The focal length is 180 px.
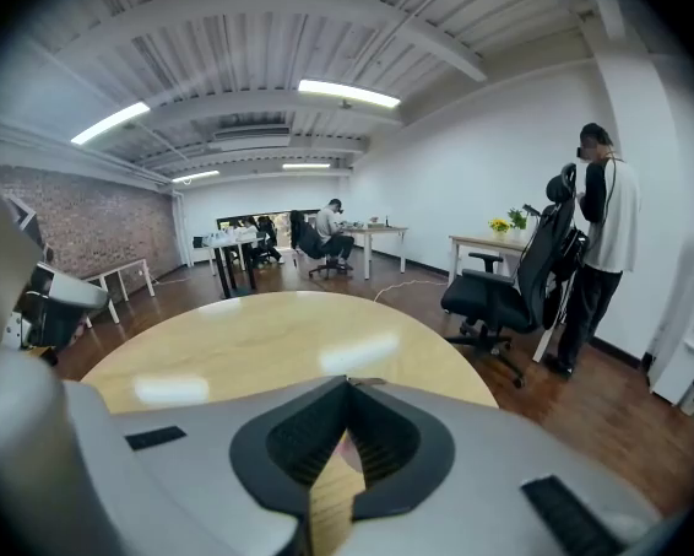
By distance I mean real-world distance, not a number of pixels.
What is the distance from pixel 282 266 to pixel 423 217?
9.293 ft

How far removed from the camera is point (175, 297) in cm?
229.0

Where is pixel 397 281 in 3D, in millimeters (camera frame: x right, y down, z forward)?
(729, 50, 2594)

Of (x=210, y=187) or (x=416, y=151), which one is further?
(x=210, y=187)

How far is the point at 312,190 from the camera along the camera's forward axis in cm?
513.5

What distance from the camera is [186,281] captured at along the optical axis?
304.6cm

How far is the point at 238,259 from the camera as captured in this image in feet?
14.206

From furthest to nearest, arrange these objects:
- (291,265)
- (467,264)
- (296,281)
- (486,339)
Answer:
(291,265) → (296,281) → (467,264) → (486,339)

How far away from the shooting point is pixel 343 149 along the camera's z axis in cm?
384.0

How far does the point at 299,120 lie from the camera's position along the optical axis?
2.860 metres

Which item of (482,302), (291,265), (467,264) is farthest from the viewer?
(291,265)

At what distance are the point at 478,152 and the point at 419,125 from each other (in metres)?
1.207

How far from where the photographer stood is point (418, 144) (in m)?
2.546

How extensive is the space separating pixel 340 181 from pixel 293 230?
360.0 cm

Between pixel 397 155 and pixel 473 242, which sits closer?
pixel 473 242

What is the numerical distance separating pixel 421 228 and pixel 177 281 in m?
4.938

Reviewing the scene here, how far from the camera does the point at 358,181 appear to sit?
452.3 cm

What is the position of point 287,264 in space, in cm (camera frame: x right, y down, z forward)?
(-128.3, -29.8, 389.1)

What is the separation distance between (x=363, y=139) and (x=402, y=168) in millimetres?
1665

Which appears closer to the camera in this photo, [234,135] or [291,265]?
[234,135]

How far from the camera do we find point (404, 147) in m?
2.864

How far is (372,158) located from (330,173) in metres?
1.430

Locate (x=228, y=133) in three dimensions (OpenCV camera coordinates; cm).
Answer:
(-200.8, -250.3, 241.8)
